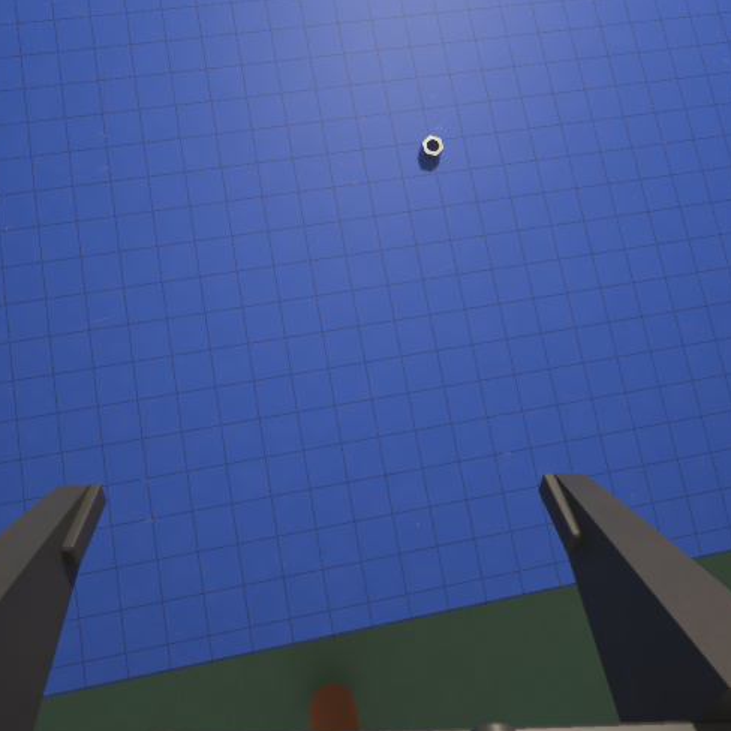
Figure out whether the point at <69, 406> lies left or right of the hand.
Left.

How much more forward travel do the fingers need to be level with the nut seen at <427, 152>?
19.1 cm.

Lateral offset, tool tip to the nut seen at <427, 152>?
5.4 cm to the right.

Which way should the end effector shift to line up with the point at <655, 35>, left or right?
Right.

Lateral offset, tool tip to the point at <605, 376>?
13.8 cm to the right.

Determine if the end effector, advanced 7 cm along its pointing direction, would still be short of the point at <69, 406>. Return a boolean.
True

